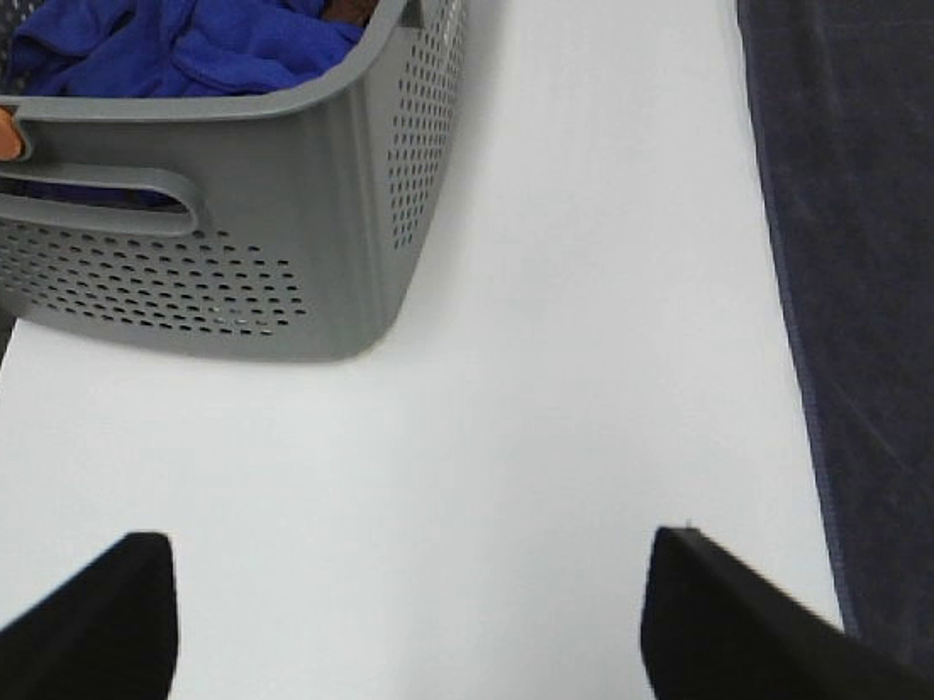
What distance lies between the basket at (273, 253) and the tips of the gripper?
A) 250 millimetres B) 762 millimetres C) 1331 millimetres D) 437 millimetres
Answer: A)
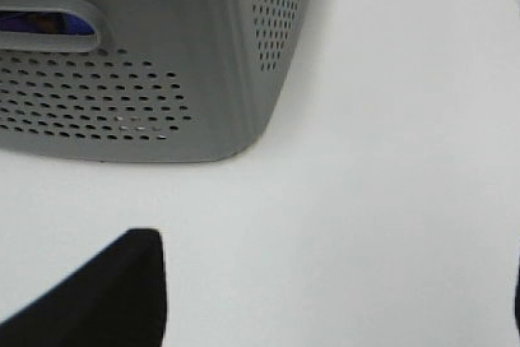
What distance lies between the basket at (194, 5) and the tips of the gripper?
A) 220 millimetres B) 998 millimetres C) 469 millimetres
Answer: A)
